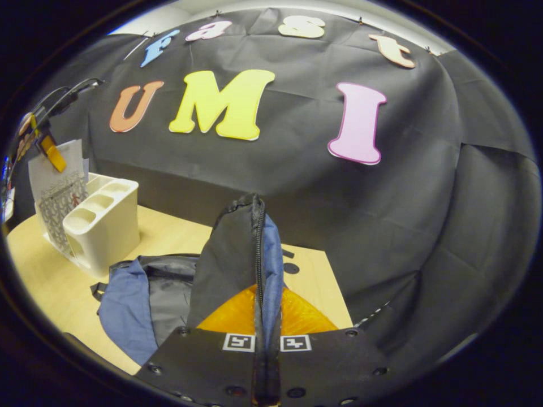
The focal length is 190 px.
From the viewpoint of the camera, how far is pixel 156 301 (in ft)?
0.833

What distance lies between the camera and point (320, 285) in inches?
17.83

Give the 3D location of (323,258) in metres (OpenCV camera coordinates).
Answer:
(0.180, 0.210, 0.597)

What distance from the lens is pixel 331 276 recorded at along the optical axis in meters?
0.500

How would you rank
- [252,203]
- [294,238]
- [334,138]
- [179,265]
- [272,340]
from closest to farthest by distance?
[272,340] < [252,203] < [179,265] < [334,138] < [294,238]

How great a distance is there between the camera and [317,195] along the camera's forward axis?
1.824ft

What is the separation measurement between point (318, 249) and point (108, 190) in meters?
0.710

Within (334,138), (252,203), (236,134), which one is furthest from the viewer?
(236,134)

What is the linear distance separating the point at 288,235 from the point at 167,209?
0.481m

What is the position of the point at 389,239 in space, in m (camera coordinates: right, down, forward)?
(0.404, 0.127, 0.531)

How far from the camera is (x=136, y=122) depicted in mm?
583

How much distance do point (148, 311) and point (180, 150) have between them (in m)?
0.581

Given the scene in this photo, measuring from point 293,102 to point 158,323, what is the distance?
2.317 ft

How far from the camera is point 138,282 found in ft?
0.898

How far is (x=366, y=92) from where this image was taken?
1.423ft

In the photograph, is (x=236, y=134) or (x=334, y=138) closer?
(x=334, y=138)

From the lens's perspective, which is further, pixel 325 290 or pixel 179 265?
pixel 325 290

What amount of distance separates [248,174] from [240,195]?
80mm

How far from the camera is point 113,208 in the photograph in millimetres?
290

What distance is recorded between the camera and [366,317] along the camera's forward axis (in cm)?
59.8

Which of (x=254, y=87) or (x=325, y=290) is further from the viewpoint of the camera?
(x=254, y=87)

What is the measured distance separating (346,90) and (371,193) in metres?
0.381

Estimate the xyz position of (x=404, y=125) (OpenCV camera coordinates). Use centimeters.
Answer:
(42.2, -29.7, 43.5)
